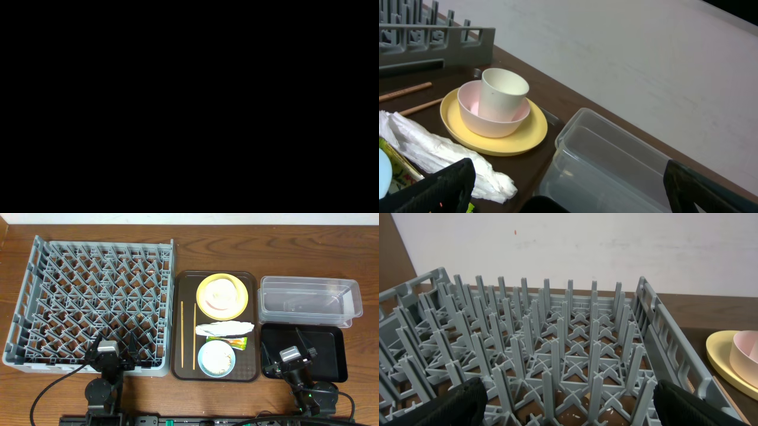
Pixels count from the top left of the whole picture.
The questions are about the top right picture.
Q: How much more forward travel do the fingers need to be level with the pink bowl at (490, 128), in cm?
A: I'd say 17.8 centimetres.
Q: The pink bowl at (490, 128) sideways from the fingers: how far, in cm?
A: Something like 11.7 centimetres left.
